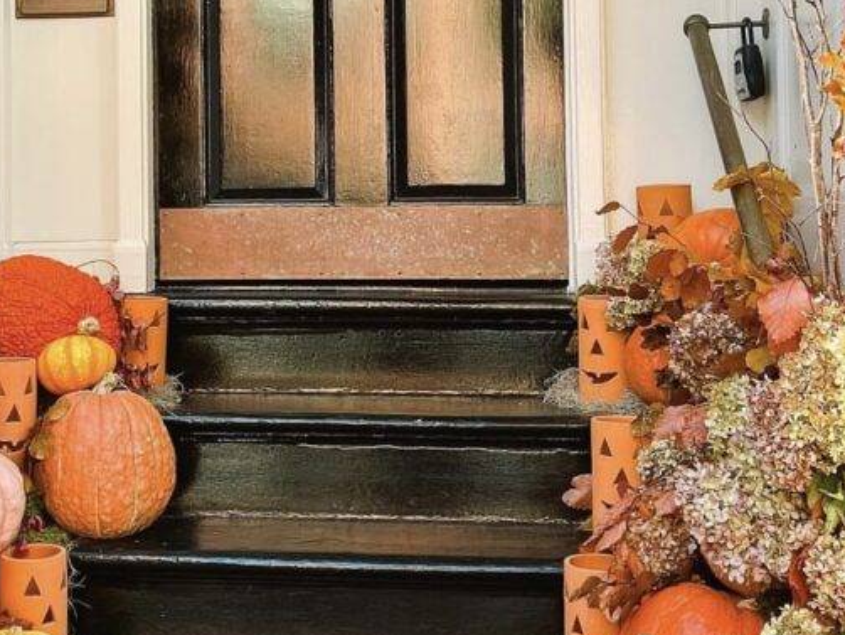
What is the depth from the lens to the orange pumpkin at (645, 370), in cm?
281.1
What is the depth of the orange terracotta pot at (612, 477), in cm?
268.6
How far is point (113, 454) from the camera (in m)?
2.777
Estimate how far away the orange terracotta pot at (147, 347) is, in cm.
316.0
